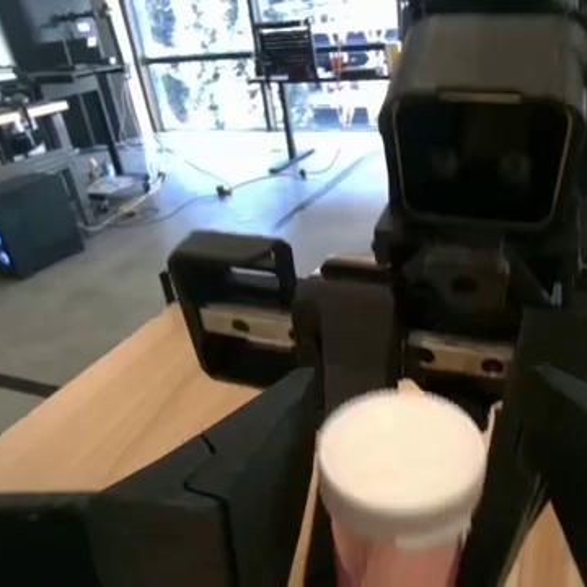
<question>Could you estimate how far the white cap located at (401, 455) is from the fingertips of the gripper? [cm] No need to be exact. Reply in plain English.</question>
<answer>Straight-line range from the fingertips to the white cap located at (401, 455): 3cm.</answer>
